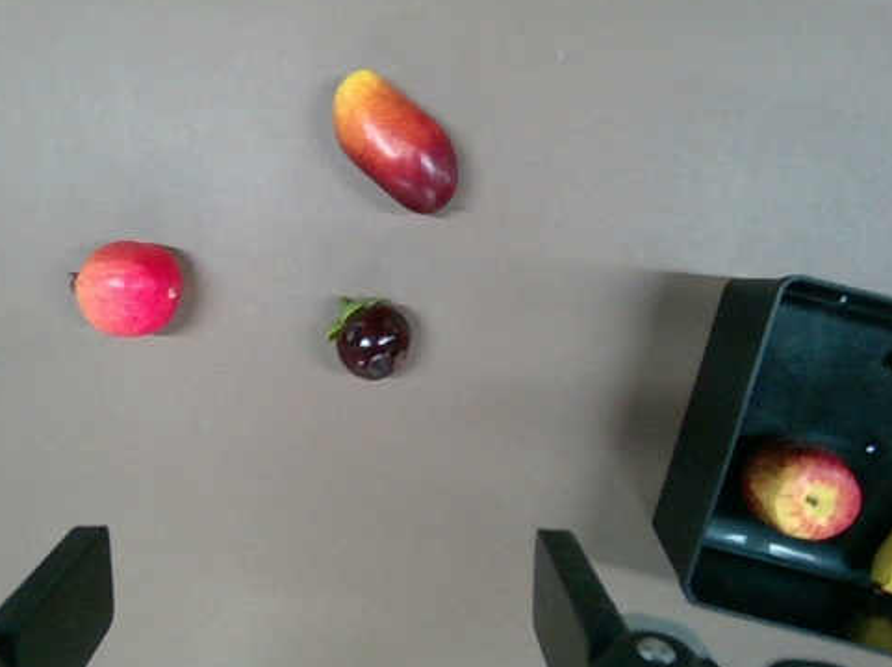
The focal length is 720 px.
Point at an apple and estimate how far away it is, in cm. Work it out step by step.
Location: (800, 490)
Edge pixels: (780, 531), (822, 448)
Apparent span = √((822 - 780)² + (531 - 448)²) = 93 px
Actual span ≈ 6.9 cm
Distance from the camera = focal length × actual span / apparent span = 720 × 6.9 / 93 = 53.4 cm
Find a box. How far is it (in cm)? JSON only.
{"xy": [796, 365], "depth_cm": 57.7}
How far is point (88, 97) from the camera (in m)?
0.595
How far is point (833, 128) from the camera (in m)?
0.559
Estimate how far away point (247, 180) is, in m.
0.593
